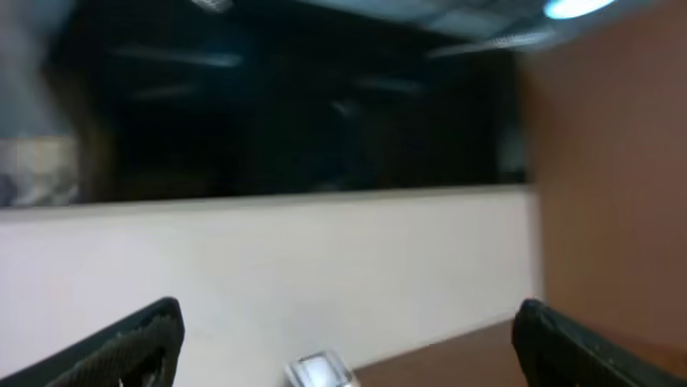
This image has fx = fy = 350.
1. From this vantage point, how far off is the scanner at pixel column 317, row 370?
That's 59.6 cm.
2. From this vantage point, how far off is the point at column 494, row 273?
That's 95.6 cm.
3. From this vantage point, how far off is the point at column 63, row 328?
That's 50.8 cm.
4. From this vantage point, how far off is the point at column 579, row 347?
That's 7.0 cm.
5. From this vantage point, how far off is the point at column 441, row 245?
That's 86.1 cm.
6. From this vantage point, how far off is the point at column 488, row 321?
That's 94.9 cm.
